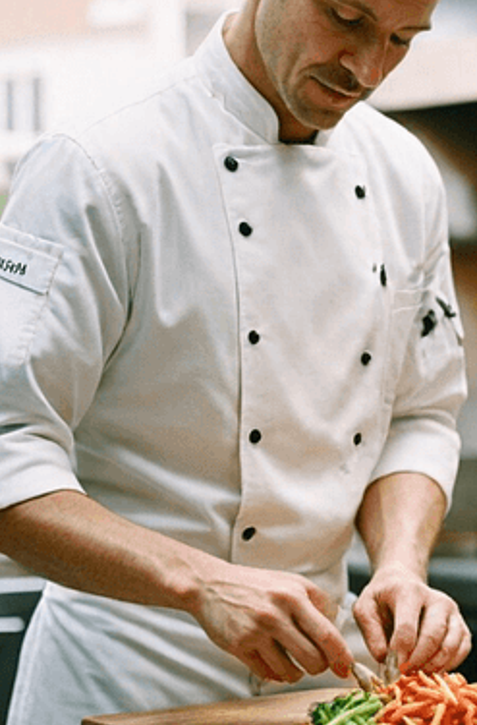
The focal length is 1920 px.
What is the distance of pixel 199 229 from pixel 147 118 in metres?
0.16

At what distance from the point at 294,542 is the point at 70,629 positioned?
0.30 m

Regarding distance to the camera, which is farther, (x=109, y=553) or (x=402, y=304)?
(x=402, y=304)

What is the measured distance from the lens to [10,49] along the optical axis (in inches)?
173

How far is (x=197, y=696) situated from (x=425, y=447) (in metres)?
0.49

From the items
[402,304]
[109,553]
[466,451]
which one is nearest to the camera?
[109,553]

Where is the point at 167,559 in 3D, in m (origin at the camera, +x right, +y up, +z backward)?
(-0.08, -0.22, -2.13)

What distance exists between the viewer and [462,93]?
430 centimetres

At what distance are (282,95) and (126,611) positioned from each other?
66cm

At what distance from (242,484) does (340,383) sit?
0.66 feet

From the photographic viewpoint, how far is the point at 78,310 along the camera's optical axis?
2.26 m

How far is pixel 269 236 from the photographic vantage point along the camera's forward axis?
96.0 inches

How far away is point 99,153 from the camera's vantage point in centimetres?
235

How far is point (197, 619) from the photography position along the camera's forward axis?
209 cm

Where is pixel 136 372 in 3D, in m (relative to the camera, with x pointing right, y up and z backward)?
(-0.12, -0.01, -2.34)

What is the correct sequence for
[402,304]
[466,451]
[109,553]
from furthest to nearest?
1. [466,451]
2. [402,304]
3. [109,553]

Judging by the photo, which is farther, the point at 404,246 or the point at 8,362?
the point at 404,246

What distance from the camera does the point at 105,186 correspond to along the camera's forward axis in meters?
2.32

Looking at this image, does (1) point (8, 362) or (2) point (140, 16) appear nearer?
(1) point (8, 362)

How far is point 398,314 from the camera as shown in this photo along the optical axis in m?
2.58

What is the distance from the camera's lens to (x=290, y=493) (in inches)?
94.7

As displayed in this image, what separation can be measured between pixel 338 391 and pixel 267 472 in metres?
0.16

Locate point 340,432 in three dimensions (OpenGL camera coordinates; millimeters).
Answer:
(131, -89, -2464)
